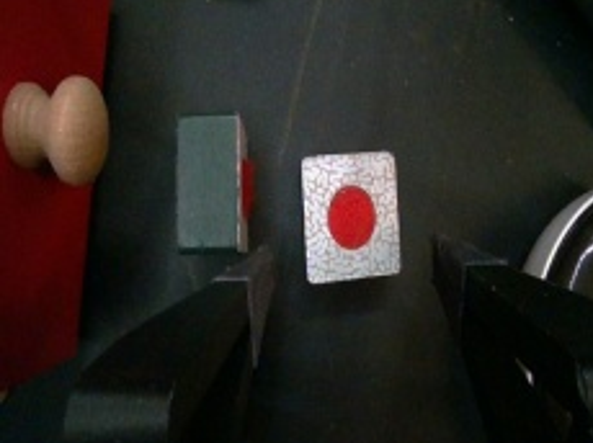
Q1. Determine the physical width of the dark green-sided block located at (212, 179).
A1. approx. 22mm

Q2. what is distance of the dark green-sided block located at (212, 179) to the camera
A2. approx. 143mm

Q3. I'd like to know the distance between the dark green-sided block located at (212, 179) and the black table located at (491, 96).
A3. approx. 130mm

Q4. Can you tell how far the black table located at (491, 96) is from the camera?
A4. approx. 190mm

